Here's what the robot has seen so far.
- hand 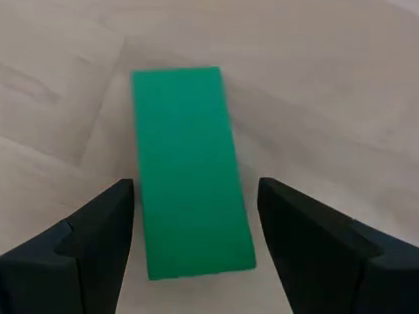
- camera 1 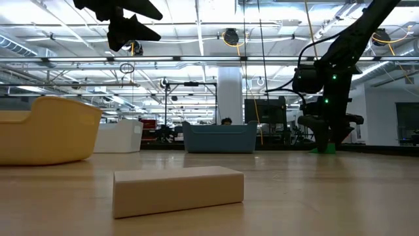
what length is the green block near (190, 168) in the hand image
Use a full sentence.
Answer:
At its longest, the green block near (190, 168) in the hand image measures roughly 6.1 cm.
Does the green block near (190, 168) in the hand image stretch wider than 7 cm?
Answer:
No.
